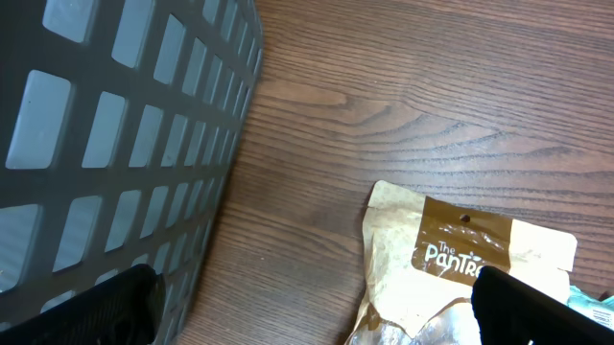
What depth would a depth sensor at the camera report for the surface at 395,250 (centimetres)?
About 24.3 centimetres.
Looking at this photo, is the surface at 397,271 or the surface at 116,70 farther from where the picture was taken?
The surface at 397,271.
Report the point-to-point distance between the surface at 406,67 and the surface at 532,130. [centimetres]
About 11.6 centimetres.
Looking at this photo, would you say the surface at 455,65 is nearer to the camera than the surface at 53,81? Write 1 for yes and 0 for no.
0
